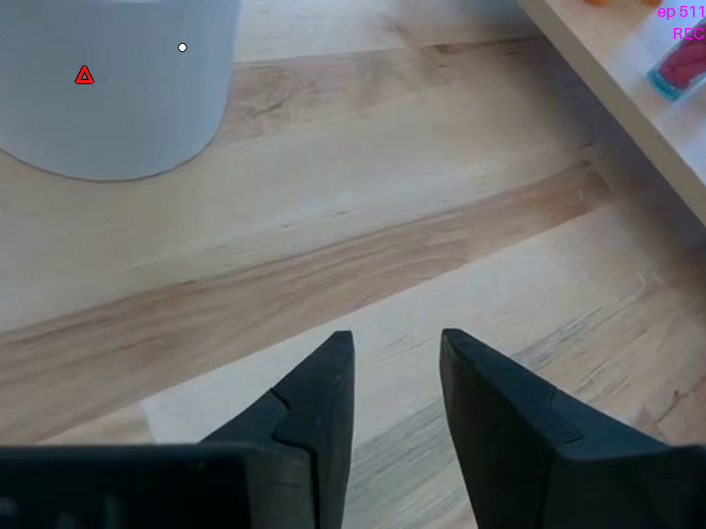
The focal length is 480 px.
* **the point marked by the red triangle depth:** 12.6 cm
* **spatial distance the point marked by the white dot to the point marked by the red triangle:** 2.7 cm
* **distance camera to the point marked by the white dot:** 13.6 cm
